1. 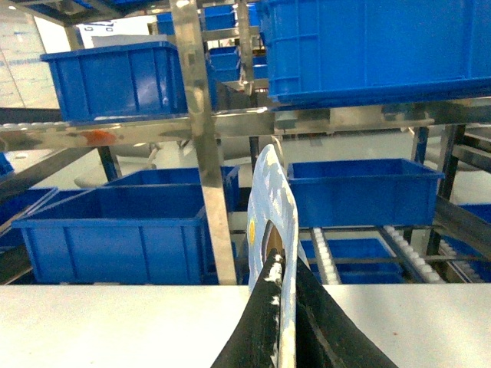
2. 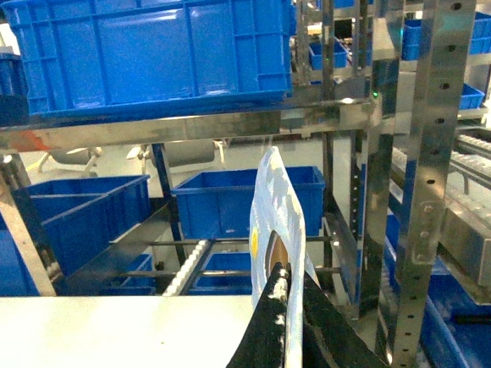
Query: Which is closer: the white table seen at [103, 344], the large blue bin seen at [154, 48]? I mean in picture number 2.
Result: It's the large blue bin.
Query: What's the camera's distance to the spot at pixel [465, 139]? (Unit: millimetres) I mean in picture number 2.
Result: Estimated at 1145 mm.
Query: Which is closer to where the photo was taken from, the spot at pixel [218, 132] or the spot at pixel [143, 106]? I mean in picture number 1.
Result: Should be the spot at pixel [218, 132].
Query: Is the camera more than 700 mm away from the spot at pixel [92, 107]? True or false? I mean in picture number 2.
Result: False
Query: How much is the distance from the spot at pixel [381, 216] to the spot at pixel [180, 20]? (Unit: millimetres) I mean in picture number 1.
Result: About 831 mm, straight-line.
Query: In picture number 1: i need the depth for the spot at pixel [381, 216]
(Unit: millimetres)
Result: Somewhere near 1008 mm.
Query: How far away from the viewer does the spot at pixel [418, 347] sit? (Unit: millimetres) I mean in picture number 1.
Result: 480 mm from the camera.
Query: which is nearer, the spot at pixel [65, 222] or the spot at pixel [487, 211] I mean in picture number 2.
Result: Pretty sure it's the spot at pixel [487, 211].
